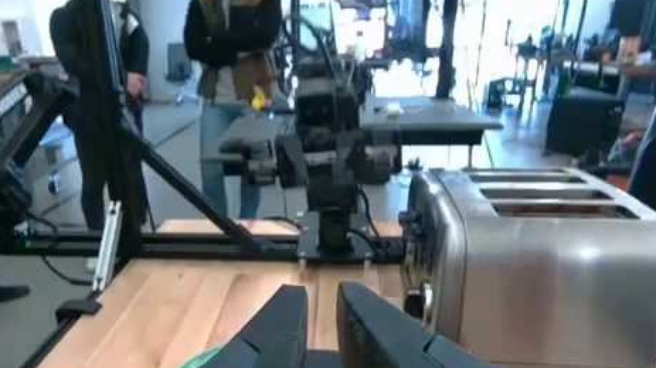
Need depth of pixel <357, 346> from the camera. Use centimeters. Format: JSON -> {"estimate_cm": 9}
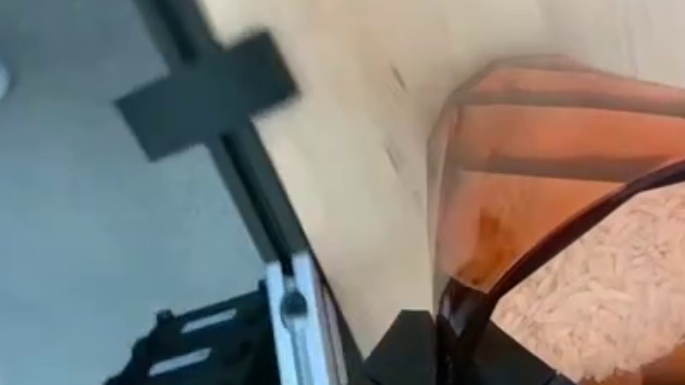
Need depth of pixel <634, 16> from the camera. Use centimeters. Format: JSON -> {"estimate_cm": 17}
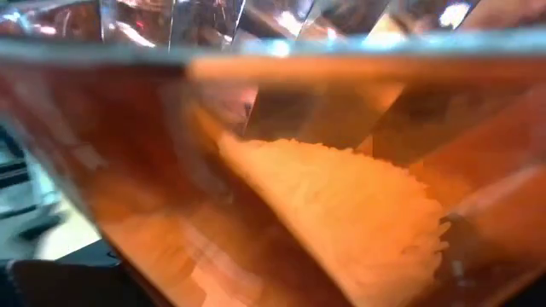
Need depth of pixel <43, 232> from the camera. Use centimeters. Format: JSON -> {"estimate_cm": 40}
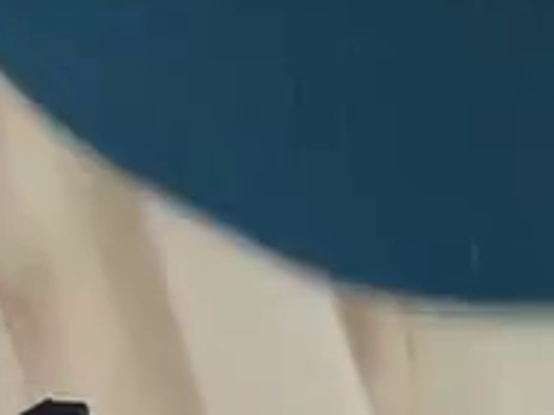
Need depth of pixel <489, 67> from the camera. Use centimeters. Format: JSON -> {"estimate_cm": 21}
